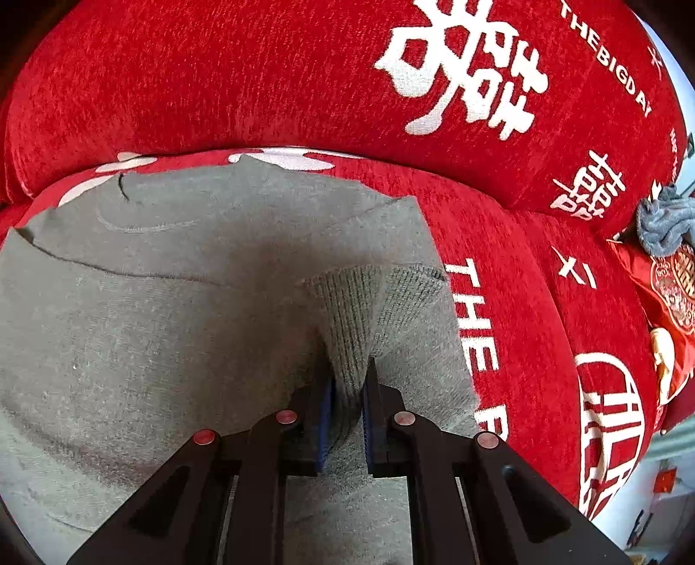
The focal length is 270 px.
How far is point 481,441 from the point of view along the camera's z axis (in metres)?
0.065

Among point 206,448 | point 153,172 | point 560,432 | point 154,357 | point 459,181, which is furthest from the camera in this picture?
point 459,181

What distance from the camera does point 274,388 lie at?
120 millimetres

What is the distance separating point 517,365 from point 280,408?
0.171 m

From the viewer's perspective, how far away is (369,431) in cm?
7.6

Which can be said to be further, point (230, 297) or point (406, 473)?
point (230, 297)

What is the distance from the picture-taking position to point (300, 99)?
0.577ft

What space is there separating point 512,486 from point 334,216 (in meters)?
0.183

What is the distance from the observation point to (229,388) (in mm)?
117

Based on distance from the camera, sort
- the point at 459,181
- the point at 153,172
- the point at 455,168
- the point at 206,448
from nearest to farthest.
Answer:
the point at 206,448
the point at 153,172
the point at 455,168
the point at 459,181

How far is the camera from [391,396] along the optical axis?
0.093 meters

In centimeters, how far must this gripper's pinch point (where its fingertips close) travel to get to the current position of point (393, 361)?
2.2

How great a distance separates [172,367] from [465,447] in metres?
0.136

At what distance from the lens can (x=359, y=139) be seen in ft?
0.739

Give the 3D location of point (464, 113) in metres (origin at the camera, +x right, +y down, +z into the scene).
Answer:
(0.107, -0.171, 0.190)

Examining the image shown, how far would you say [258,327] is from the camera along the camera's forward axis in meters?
0.134

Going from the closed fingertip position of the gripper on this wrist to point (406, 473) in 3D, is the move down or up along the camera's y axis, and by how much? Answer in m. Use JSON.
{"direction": "down", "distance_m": 0.018}

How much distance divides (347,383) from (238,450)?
5.1 cm

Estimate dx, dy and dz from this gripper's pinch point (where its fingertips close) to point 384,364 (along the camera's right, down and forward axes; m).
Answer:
(0.017, -0.001, -0.001)

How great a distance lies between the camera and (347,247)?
16.9 centimetres

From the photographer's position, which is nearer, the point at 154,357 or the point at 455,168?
the point at 154,357

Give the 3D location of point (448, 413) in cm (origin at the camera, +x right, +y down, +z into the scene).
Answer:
(4.9, 5.8, 11.8)

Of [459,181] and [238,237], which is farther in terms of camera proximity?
[459,181]

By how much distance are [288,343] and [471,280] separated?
0.154 m

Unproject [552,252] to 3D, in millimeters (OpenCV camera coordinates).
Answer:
(299, -66, 310)

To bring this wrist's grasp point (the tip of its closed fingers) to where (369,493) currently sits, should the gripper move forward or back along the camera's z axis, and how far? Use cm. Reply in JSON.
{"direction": "back", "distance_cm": 2.5}
